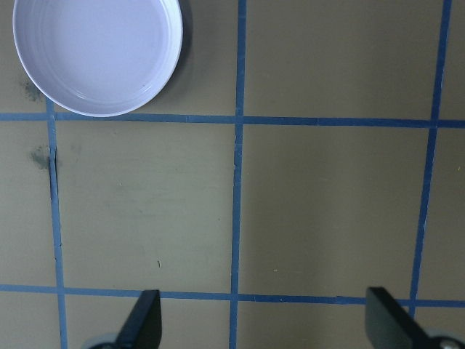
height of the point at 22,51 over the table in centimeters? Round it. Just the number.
3
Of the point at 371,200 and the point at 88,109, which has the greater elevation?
point at 88,109
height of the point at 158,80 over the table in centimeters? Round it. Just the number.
2
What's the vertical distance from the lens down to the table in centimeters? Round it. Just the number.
42
